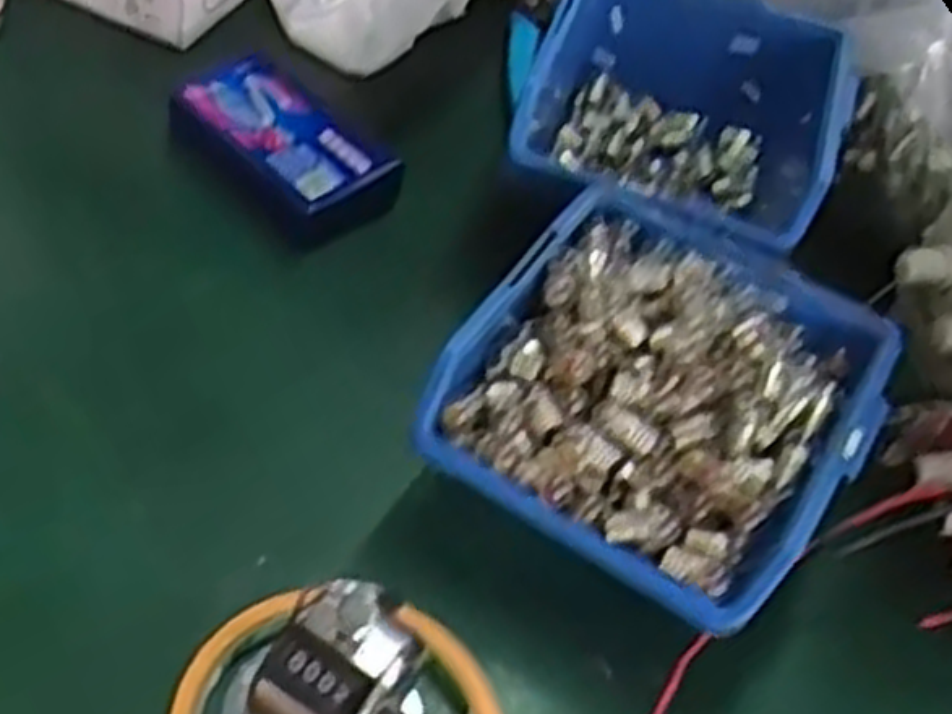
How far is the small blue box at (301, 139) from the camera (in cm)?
49.0
